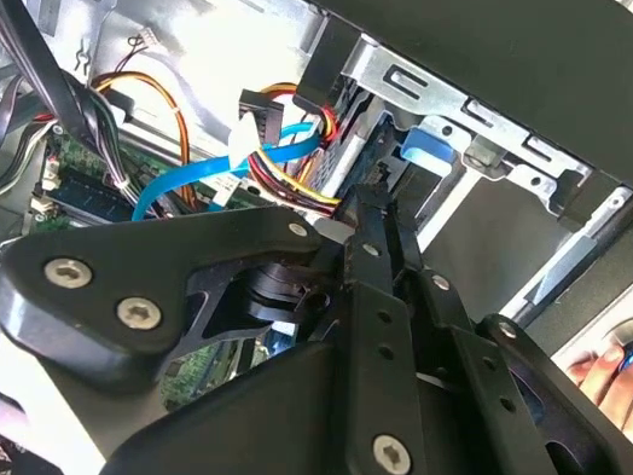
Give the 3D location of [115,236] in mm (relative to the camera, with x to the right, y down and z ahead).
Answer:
(-34, 0, 83)

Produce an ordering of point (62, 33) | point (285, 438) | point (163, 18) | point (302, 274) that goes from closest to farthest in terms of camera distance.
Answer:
1. point (285, 438)
2. point (302, 274)
3. point (62, 33)
4. point (163, 18)

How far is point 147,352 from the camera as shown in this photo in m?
0.067

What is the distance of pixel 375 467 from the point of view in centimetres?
6.0

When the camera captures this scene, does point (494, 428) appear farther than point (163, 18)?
No

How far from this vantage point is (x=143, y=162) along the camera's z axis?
1.041 ft

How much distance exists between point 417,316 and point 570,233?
0.080m

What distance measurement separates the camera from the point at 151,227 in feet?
0.293

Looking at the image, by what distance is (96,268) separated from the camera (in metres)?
0.076

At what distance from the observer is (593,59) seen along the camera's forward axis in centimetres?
12.1

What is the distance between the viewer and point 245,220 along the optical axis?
0.106 metres

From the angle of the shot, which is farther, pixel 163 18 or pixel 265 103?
pixel 163 18

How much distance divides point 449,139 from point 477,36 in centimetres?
3.6

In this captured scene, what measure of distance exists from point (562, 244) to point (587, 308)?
2.6 centimetres

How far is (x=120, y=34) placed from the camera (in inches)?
11.37

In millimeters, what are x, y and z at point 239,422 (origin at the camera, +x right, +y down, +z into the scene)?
(-10, 25, 66)

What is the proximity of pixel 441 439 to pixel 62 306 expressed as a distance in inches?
2.43

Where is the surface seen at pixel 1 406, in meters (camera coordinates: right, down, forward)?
(-0.050, 0.027, 0.078)

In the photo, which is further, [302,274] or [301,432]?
[302,274]

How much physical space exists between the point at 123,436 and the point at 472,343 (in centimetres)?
6.5

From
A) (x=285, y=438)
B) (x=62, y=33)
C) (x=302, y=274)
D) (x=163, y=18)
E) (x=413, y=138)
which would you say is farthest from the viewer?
(x=163, y=18)

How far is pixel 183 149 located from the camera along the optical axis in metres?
0.293

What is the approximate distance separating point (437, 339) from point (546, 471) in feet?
0.121
